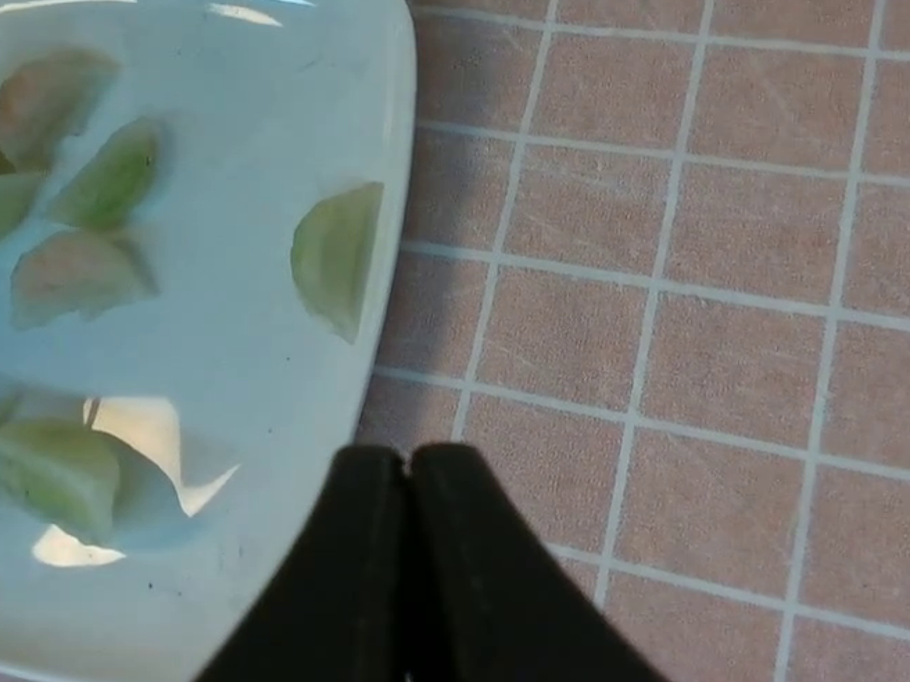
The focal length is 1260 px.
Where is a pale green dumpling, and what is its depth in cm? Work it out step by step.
Location: (333, 234)
Edge pixels: (292, 249), (370, 263)
Size in the image = sqrt((370 - 292)^2 + (263 - 249)^2) = 79 px
Physical size ≈ 2.4 cm
Distance from the camera = focal length * physical size / size in the image = 1260 * 2.4 / 79 = 38.3 cm
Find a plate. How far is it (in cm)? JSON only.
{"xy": [254, 33], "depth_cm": 42.5}
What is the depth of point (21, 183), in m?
0.424
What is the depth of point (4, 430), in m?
0.385
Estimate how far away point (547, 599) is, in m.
0.086
